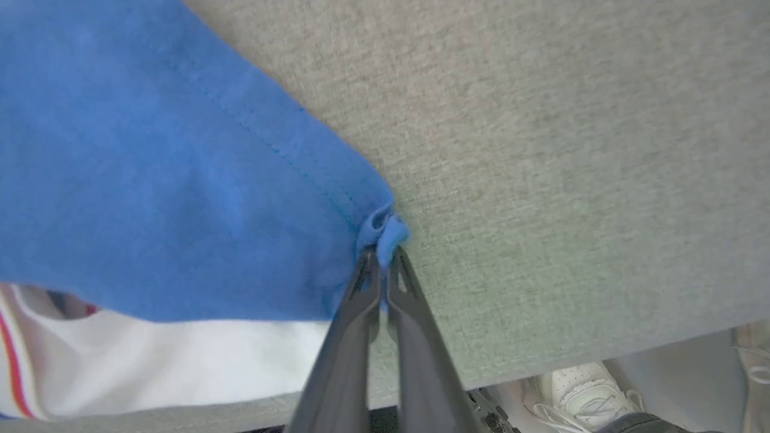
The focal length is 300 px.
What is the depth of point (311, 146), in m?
0.092
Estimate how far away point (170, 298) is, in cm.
9.2
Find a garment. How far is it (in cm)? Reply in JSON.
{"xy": [196, 208], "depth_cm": 9.3}
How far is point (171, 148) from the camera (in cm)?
9.1
